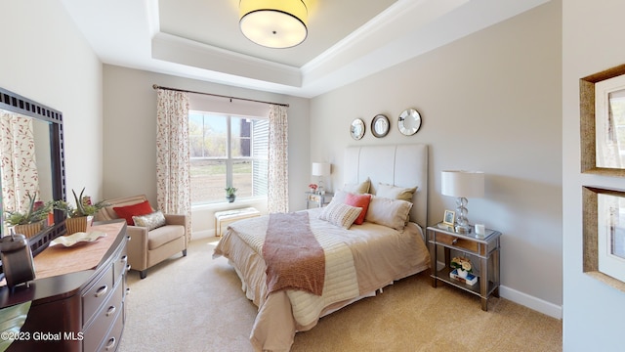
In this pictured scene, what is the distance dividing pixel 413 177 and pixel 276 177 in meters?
2.63

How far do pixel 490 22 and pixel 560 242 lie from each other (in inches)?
84.9

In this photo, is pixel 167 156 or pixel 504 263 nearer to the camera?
pixel 504 263

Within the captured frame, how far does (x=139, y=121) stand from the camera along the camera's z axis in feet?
11.7

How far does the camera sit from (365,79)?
3.84 m

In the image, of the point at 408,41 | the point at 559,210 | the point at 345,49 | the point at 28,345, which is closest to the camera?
the point at 28,345

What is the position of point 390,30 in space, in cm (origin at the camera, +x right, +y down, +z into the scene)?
(88, -164, 268)

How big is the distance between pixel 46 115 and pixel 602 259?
3.26 meters

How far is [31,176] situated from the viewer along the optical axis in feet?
4.95

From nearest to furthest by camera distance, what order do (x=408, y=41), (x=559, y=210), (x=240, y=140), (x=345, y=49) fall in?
(x=559, y=210) → (x=408, y=41) → (x=345, y=49) → (x=240, y=140)

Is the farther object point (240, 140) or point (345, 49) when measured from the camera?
point (240, 140)

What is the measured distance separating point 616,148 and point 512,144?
1.54 m

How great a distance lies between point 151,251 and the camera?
2.81 meters

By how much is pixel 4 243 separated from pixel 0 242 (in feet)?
0.06

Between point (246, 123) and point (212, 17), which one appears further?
point (246, 123)

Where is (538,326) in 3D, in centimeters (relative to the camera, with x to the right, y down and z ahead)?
(189, 126, 198)

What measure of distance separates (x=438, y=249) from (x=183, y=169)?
3900mm

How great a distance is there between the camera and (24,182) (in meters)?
1.42

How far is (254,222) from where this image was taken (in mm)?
2900

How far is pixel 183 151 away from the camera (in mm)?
3805

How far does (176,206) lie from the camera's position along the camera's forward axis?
3.76 m

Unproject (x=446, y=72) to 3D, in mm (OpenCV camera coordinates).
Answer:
(1574, -1208, 2777)

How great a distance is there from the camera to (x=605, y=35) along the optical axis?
1.01 metres
